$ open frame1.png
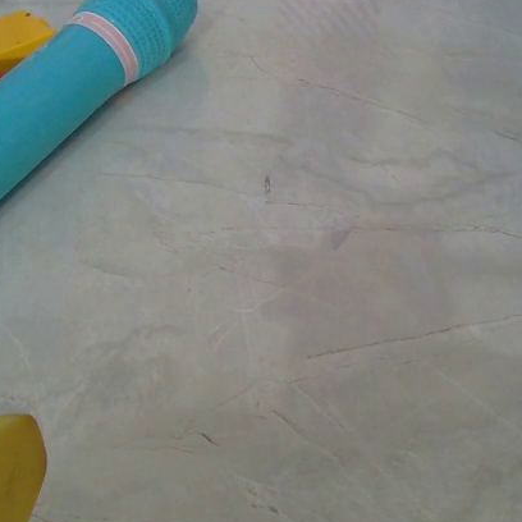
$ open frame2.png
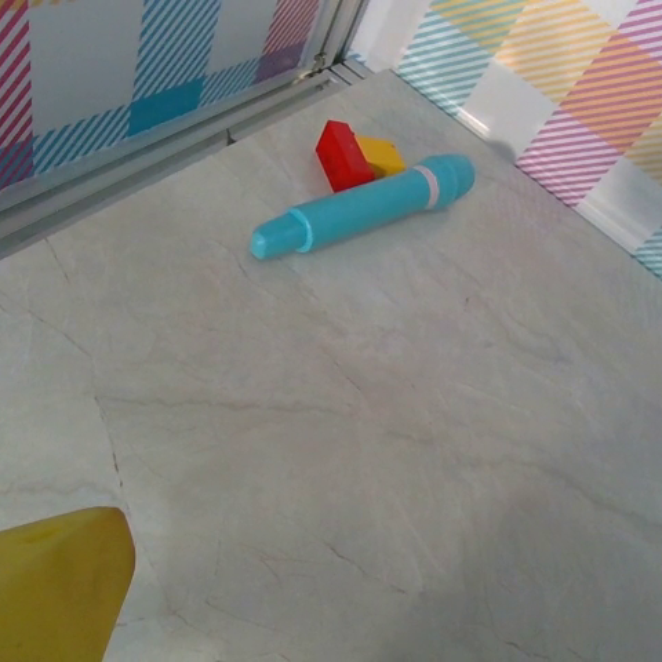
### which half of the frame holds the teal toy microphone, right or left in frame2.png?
right

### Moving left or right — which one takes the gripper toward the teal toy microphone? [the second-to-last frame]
left

